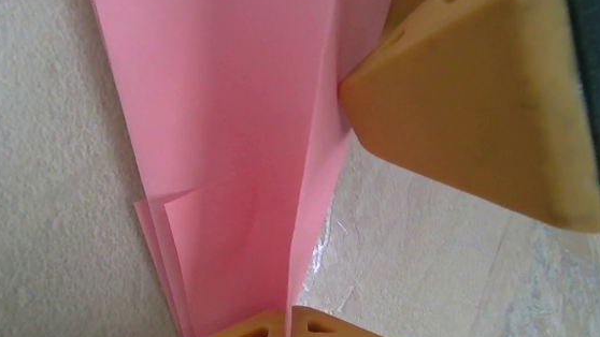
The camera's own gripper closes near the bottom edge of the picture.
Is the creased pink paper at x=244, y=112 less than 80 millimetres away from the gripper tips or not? Yes.
